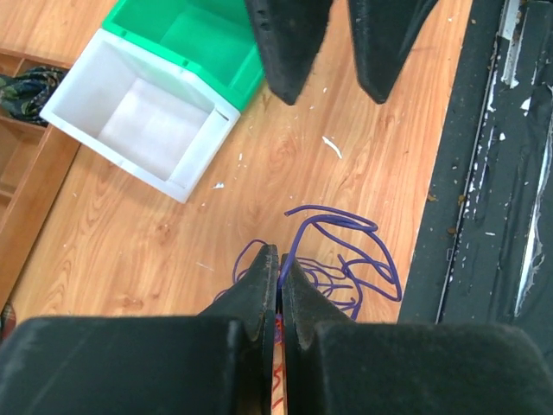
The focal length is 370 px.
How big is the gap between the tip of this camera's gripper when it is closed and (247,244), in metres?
0.267

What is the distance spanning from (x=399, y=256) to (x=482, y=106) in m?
0.189

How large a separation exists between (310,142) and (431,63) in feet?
0.535

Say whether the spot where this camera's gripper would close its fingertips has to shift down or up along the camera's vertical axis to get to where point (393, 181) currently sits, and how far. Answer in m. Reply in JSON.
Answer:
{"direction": "up", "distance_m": 0.047}

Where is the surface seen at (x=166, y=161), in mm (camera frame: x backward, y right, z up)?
(-454, -133, 56)

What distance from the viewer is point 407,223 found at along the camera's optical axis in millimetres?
386

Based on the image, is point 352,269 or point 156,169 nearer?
point 352,269

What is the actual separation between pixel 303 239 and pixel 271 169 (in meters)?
0.089

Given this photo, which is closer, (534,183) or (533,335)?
(533,335)

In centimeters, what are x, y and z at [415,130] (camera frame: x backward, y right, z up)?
(-40.6, 15.2, 8.3)

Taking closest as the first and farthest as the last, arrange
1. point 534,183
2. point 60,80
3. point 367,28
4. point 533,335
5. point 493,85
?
1. point 367,28
2. point 533,335
3. point 534,183
4. point 493,85
5. point 60,80

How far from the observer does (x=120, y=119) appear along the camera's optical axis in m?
0.480

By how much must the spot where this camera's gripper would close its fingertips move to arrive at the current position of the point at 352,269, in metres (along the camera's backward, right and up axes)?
(-0.237, 0.077, -0.044)

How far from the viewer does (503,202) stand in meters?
0.372

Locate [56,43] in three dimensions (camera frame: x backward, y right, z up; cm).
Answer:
(-53.3, -31.4, 23.3)

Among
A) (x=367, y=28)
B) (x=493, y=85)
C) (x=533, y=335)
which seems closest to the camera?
(x=367, y=28)

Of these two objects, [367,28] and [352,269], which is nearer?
[367,28]

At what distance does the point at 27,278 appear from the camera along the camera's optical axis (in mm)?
457

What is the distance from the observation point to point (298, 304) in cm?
8.9

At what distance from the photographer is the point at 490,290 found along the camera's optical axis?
0.356 meters

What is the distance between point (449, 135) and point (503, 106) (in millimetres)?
63

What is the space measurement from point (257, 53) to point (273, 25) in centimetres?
31.7

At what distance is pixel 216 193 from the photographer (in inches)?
17.11

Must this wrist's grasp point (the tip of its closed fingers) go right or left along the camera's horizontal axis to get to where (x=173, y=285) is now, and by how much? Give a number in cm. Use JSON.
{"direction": "left", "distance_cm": 11.7}

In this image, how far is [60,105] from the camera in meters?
0.414

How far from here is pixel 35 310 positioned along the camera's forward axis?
445 millimetres
